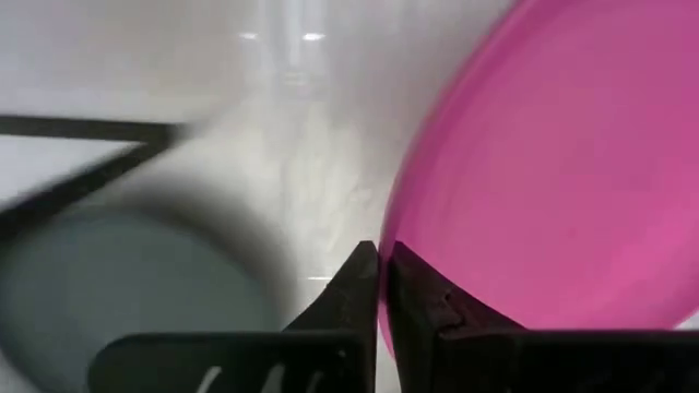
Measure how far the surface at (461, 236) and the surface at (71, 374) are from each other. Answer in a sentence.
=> A string stretched from the surface at (461, 236) to the surface at (71, 374) would measure 12.4 inches.
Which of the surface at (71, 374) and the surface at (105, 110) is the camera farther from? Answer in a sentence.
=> Looking at the surface at (71, 374) and the surface at (105, 110), the one further back is the surface at (71, 374).
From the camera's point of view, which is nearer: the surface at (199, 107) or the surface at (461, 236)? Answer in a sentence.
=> The surface at (199, 107) and the surface at (461, 236) differ in depth, and the closer of them is the surface at (461, 236).
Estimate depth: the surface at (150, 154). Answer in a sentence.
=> Seen from the camera, the surface at (150, 154) lies at a depth of 8.1 inches.
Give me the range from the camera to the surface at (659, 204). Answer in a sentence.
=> Seen from the camera, the surface at (659, 204) lies at a depth of 5.7 inches.
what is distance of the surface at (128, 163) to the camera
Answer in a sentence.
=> The range from the camera to the surface at (128, 163) is 8.2 inches.
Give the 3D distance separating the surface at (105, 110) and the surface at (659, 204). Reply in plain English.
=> Straight-line distance, the surface at (105, 110) to the surface at (659, 204): 11.0 inches.
